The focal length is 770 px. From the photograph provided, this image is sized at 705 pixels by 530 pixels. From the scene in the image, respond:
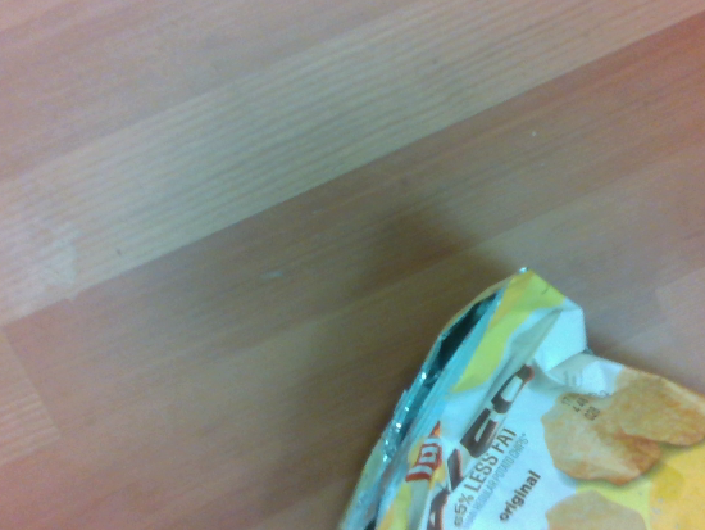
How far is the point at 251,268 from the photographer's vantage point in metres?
0.287

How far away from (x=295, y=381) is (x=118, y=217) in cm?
8.8

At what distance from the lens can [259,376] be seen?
11.50 inches

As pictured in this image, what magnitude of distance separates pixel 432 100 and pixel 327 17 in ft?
0.159

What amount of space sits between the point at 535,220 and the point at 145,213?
0.145 m

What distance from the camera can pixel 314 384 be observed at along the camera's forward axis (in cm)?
29.5

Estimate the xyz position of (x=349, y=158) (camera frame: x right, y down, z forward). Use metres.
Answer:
(-0.001, -0.039, 0.287)

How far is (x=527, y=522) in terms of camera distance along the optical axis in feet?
0.724

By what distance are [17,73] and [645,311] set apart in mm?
247

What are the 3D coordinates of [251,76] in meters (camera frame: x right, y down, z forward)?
(-0.036, -0.068, 0.279)

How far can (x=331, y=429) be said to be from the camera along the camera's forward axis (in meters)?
0.298

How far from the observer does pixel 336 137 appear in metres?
0.286

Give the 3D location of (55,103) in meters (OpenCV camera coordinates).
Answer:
(-0.102, -0.056, 0.271)

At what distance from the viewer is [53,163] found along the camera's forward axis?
0.273 m

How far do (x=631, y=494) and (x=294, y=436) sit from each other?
12.6 centimetres

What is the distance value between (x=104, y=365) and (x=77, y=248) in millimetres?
43

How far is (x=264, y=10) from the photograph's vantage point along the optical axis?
0.275 meters

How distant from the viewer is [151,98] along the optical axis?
0.900ft
